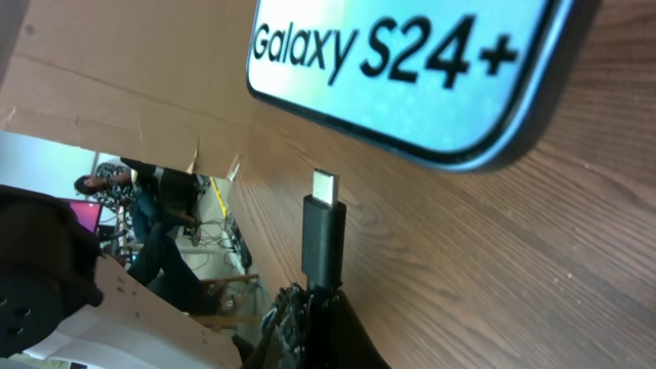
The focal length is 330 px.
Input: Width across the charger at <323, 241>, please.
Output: 0.011 m.
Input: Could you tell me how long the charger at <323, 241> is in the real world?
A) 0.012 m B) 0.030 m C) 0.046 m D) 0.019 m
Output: B) 0.030 m
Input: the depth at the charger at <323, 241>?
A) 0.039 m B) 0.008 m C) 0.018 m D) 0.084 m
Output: D) 0.084 m
